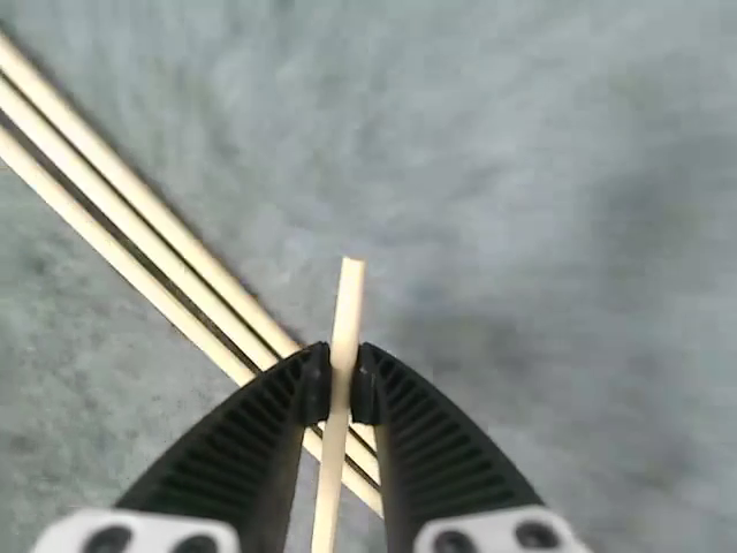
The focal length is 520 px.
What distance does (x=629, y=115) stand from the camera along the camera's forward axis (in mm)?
159

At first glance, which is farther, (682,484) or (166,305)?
(682,484)

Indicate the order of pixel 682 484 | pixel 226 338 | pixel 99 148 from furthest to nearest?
pixel 682 484, pixel 226 338, pixel 99 148

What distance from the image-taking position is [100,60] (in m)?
0.14

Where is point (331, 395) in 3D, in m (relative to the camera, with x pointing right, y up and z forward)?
(-0.012, -0.029, 0.125)

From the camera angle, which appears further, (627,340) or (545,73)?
(627,340)

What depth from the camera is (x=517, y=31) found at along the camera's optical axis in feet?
0.49

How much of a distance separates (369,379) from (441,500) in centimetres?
3.8

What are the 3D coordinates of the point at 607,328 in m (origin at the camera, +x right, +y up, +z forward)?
(0.079, -0.018, 0.180)

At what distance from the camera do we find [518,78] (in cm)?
15.3

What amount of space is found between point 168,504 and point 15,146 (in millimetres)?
121

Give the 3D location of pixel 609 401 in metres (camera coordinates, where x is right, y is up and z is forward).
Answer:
(0.083, -0.045, 0.188)

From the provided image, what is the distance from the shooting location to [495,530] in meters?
0.07

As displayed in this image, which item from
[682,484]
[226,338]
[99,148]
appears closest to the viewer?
[99,148]

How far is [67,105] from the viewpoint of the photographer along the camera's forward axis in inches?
5.69

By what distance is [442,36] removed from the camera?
14.7cm

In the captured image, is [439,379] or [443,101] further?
[439,379]

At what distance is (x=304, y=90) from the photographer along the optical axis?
0.15 m

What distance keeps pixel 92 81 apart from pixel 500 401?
0.16 metres

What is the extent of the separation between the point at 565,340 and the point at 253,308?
106 millimetres

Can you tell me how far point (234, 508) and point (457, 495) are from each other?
0.04m

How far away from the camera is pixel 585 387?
18.5 centimetres

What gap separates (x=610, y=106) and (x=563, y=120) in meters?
0.01
